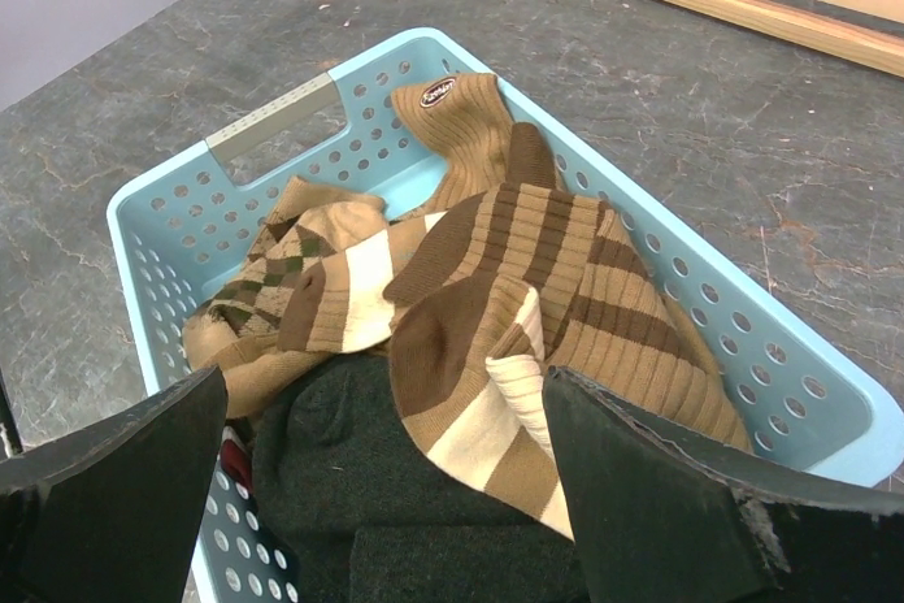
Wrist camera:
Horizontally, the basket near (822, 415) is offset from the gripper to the right.
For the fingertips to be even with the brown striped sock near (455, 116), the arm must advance 0.19 m.
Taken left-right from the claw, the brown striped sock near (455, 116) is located 0.04 m right.
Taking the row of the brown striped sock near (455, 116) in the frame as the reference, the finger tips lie below it.
